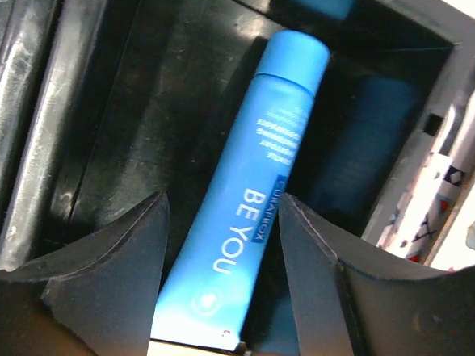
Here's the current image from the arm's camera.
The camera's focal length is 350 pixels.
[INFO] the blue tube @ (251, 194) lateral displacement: right by 0.017 metres
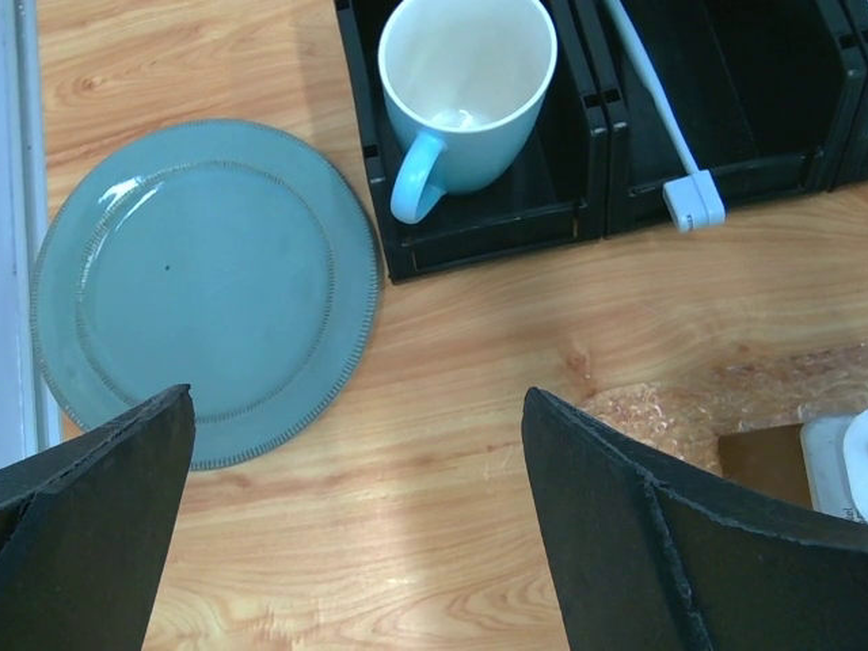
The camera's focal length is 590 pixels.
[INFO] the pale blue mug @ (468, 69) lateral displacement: right by 0.061 metres
